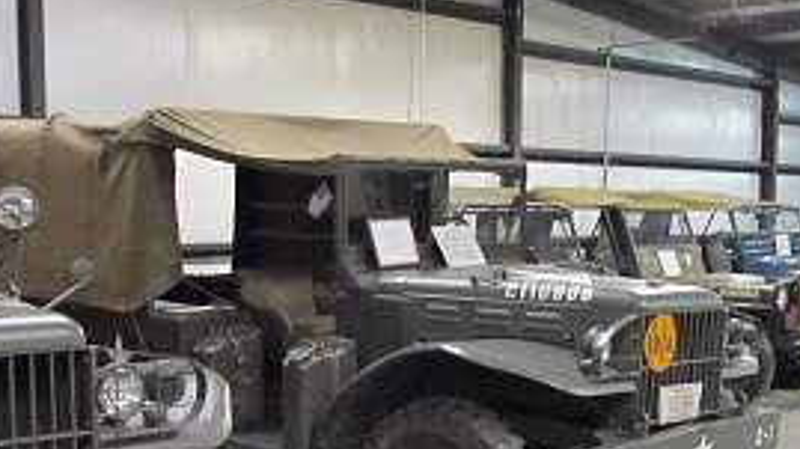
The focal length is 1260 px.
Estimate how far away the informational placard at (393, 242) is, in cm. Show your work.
Opposite edges: (371, 242), (416, 242)
Actual span ≈ 20.2 cm
Apparent span = 416 - 371 = 45 px
Distance from the camera = focal length · actual span / apparent span = 1260 · 20.2 / 45 = 565.6 cm
